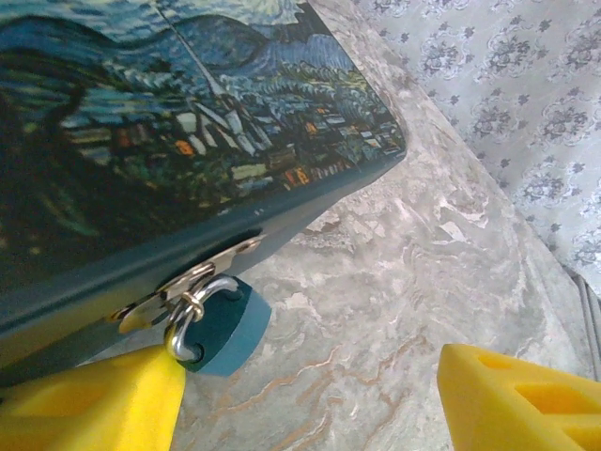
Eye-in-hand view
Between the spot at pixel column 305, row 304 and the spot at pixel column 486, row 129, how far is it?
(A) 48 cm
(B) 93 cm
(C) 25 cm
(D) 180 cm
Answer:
A
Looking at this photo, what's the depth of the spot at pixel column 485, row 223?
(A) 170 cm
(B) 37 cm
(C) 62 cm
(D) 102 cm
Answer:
B
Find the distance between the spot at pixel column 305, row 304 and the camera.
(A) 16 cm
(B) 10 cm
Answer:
A
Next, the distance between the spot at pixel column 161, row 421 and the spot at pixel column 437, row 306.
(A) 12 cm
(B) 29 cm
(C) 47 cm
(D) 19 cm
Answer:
D
